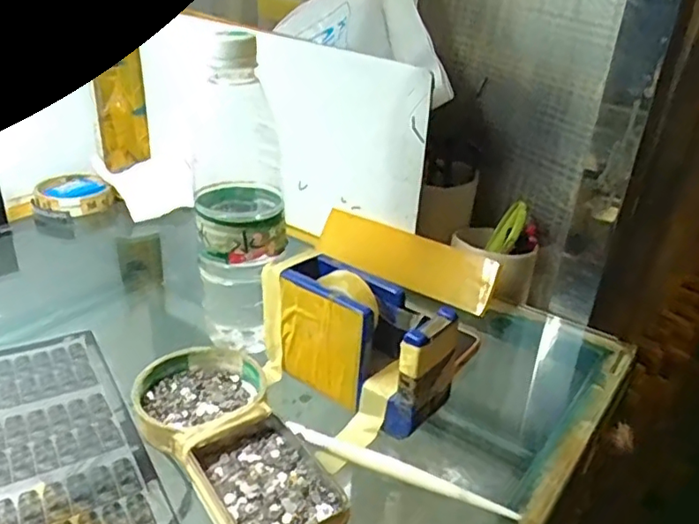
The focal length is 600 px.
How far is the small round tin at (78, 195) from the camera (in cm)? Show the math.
Edges: (31, 201), (114, 192)
Real span: about 9.8 cm
Apparent span = sqrt((114 - 31)^2 + (201 - 192)^2) = 83 px
Depth = focal length * real span / apparent span = 600 * 9.8 / 83 = 70.8 cm
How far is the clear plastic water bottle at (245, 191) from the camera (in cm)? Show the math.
Edges: (224, 29), (250, 354)
Real span: about 22.9 cm
Apparent span = sqrt((250 - 224)^2 + (354 - 29)^2) = 326 px
Depth = focal length * real span / apparent span = 600 * 22.9 / 326 = 42.1 cm
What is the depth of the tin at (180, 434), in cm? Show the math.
Edges: (139, 429), (255, 360)
Real span: about 8.7 cm
Apparent span = sqrt((255 - 139)^2 + (429 - 360)^2) = 135 px
Depth = focal length * real span / apparent span = 600 * 8.7 / 135 = 38.7 cm
